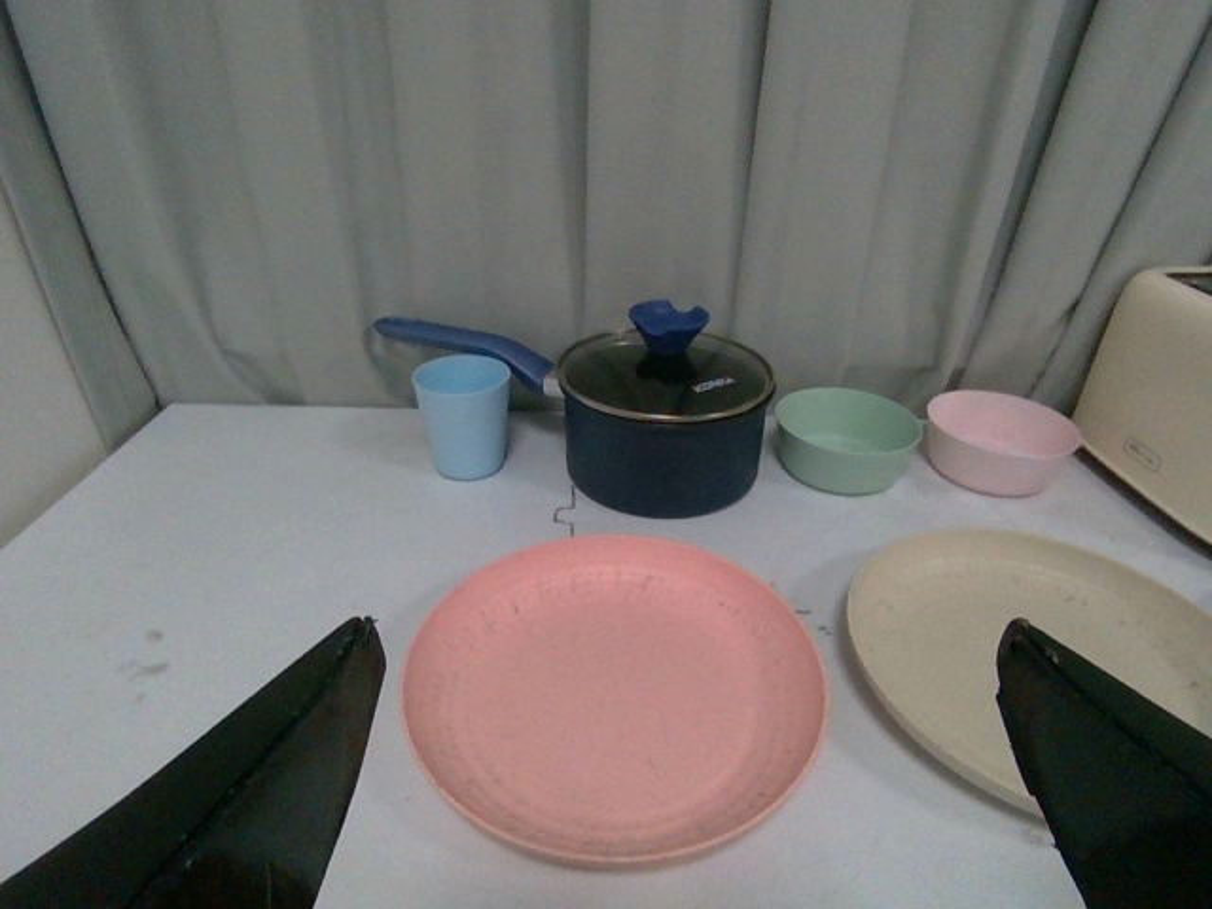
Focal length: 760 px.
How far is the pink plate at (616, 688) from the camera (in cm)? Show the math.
Physical span ≈ 22.0 cm
Edge pixels: (402, 700), (826, 700)
Span in the image = 826 − 402 = 424 px
Depth = focal length × physical span ÷ span in the image = 760 × 22.0 ÷ 424 = 39.4 cm
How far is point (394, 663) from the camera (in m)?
0.45
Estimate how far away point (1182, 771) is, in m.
0.07
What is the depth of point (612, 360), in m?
0.59
